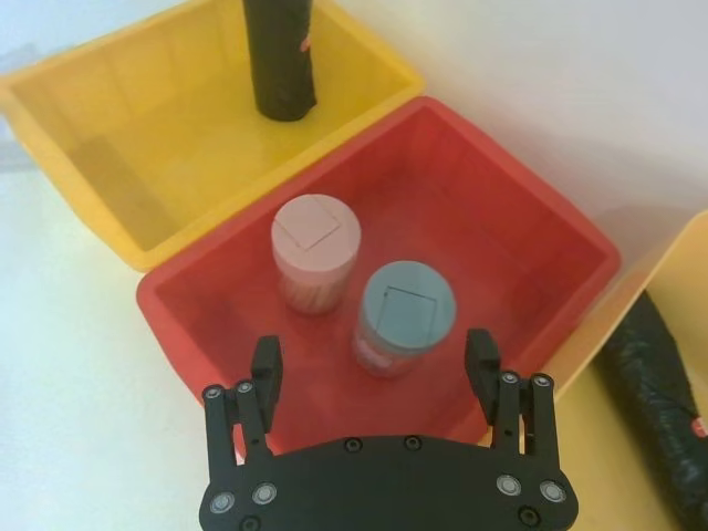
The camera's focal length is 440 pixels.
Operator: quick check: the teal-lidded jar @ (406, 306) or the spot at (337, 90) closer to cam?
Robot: The teal-lidded jar @ (406, 306)
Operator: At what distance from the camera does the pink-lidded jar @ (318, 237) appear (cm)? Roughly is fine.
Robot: Approx. 24 cm
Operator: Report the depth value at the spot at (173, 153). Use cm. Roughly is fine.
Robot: Approx. 35 cm
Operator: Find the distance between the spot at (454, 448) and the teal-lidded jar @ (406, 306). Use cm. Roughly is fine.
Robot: Approx. 12 cm
